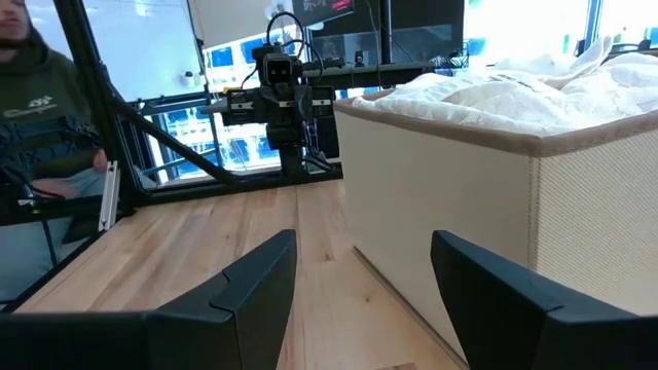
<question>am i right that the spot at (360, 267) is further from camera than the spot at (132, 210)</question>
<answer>no</answer>
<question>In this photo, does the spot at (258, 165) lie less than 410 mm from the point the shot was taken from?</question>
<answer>no</answer>
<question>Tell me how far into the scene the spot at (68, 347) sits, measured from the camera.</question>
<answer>35 mm</answer>
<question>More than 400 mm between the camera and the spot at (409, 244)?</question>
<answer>no</answer>
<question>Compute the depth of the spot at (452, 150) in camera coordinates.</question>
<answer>216 mm</answer>
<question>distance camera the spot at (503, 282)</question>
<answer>69 mm</answer>
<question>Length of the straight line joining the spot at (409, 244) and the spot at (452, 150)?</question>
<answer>121 mm</answer>
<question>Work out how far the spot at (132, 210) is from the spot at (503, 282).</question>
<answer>792 mm</answer>
